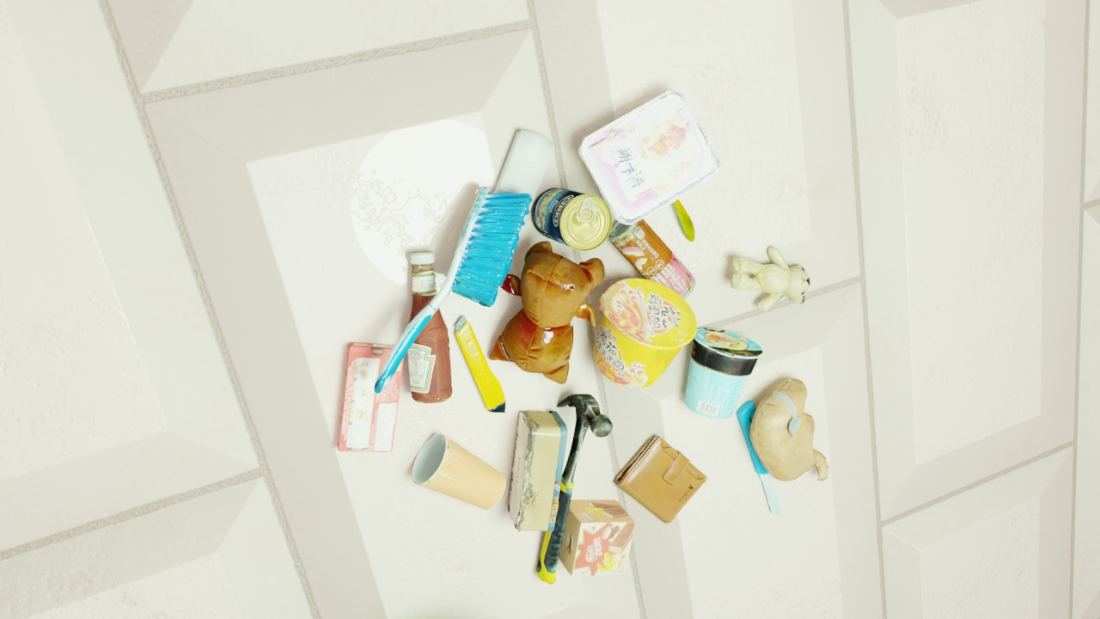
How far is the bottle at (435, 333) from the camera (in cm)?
107.9
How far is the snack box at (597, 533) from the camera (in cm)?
124.3
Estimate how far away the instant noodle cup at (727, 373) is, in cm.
123.7
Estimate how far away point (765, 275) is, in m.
1.207
